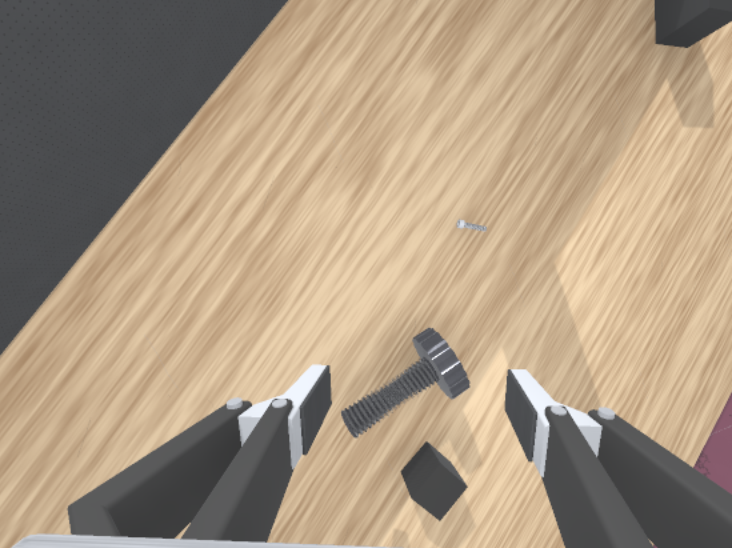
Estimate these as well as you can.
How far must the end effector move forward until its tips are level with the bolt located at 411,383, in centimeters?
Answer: Around 5.8 cm.
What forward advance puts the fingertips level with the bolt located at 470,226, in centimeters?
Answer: Around 11.2 cm.
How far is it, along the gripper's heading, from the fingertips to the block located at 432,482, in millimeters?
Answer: Around 52 mm.
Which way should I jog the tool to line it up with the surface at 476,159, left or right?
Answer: Right.
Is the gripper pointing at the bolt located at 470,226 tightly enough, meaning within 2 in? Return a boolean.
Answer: False
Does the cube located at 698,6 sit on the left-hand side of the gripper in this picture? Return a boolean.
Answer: False
